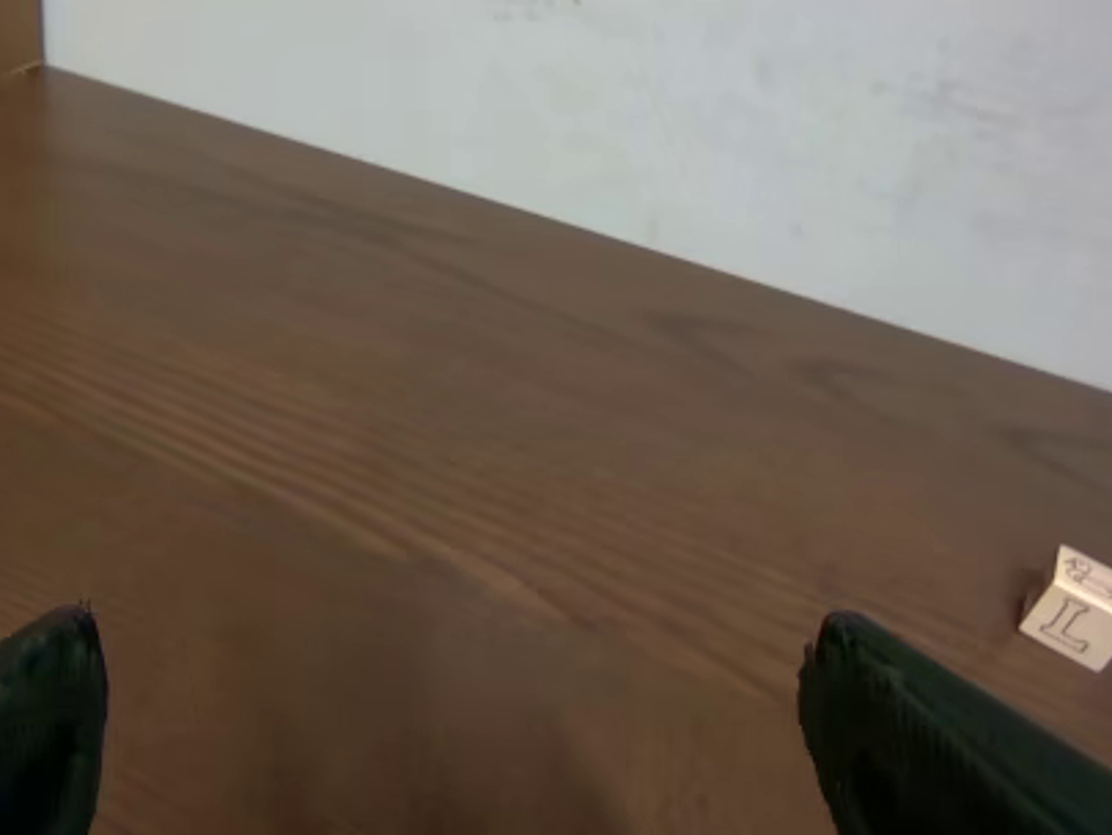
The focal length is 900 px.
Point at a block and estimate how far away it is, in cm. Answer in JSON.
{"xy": [1083, 619], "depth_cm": 34.1}
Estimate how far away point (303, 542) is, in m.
0.330
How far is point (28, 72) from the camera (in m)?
0.685
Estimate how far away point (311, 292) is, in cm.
48.2
